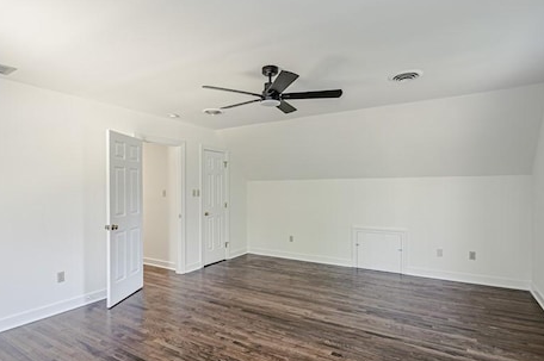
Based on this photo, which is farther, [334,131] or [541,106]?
[334,131]

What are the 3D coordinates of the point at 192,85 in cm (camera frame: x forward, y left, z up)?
(335, 84, 99)

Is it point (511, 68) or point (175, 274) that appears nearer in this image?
point (511, 68)

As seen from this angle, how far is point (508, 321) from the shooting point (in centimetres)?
333

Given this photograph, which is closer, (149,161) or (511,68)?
(511,68)

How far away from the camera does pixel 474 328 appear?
3.16 meters

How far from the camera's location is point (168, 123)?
15.9 feet

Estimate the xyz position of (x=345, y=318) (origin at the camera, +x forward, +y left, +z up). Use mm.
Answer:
(3376, -772, -1474)

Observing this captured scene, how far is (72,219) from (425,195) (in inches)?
194

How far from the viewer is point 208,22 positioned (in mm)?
2133

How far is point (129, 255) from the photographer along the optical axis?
13.3 feet

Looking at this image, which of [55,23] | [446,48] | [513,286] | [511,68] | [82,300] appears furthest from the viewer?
[513,286]

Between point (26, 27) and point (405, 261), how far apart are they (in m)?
5.38

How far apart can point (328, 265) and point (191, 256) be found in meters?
2.43

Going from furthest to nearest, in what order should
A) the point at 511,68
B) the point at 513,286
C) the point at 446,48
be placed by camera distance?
the point at 513,286, the point at 511,68, the point at 446,48

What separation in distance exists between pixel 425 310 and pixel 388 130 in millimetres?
2369

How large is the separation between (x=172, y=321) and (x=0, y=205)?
6.77 ft

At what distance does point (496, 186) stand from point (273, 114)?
10.8 ft

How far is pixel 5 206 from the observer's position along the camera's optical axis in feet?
10.2

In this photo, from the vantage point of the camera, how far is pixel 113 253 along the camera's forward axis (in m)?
3.71

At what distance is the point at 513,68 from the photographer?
3093mm

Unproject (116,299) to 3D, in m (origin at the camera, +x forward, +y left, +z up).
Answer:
(3.71, 1.86, -1.43)

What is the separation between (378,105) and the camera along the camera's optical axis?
13.9 feet
